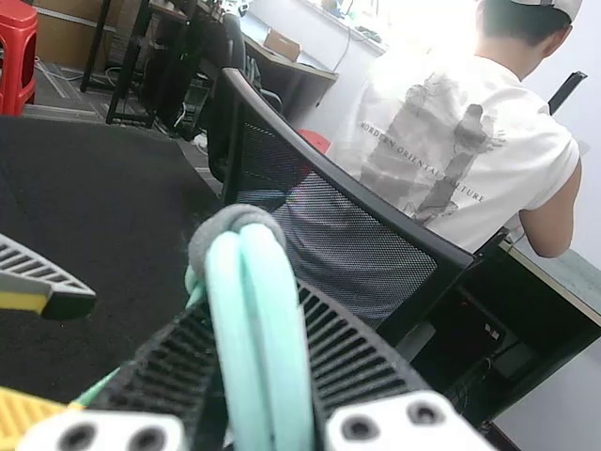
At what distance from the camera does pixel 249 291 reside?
0.293 ft

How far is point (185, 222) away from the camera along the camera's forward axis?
0.555 m

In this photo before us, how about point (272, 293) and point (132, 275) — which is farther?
point (132, 275)

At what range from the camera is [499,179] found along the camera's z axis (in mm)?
662

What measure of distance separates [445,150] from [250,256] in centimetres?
63.4

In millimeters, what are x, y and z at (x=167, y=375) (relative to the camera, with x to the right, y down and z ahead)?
(-30, 30, 86)

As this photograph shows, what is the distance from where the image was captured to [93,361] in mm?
358

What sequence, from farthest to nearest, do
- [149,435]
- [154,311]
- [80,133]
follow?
1. [80,133]
2. [154,311]
3. [149,435]

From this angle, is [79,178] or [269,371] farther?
[79,178]

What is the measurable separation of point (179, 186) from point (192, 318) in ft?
1.759

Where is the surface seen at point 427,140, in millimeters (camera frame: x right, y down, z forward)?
(183, -137, 681)

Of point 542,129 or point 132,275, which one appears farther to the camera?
point 542,129

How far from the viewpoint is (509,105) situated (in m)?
0.657

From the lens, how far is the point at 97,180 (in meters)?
0.529

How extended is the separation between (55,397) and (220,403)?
1.002ft

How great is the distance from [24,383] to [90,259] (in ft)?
0.472

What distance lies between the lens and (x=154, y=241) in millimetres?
498

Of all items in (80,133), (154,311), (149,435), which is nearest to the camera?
(149,435)

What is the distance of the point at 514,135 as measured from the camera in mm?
642

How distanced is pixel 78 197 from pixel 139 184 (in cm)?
8.8

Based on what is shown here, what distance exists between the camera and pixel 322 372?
8.8 cm

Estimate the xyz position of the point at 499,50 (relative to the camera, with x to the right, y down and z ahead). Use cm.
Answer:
(30.0, -28.4, 68.8)

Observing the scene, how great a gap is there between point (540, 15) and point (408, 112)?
240 mm
